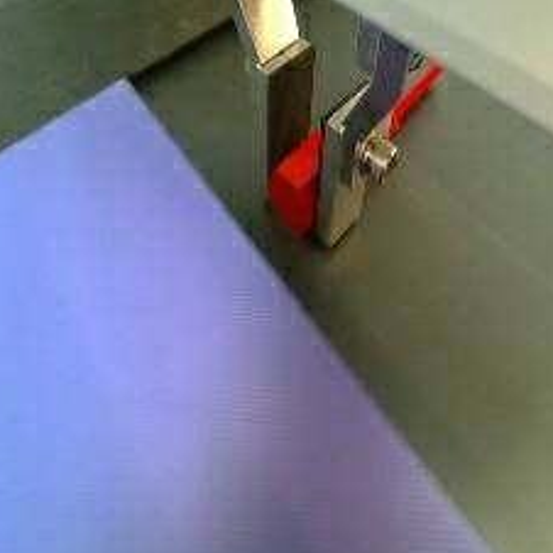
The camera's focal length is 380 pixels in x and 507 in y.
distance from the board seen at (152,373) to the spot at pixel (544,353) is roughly 12 cm
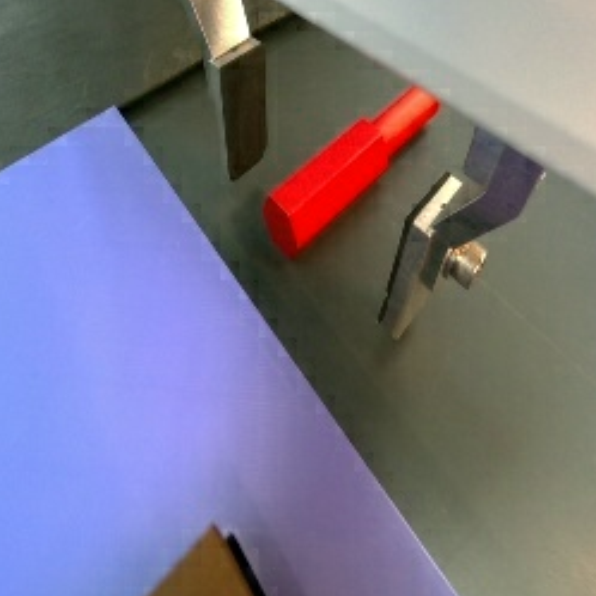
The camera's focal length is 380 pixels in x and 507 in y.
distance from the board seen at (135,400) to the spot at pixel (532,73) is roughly 8 cm
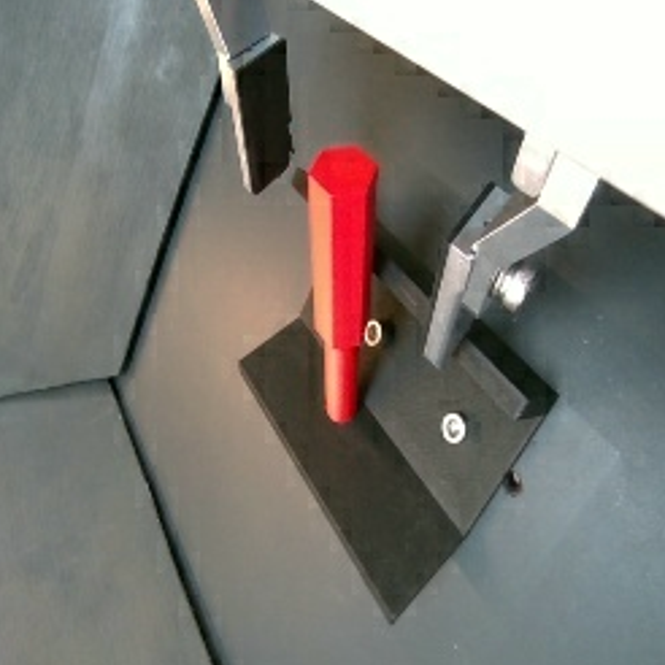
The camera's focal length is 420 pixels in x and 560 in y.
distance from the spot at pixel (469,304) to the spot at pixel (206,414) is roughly 23 cm
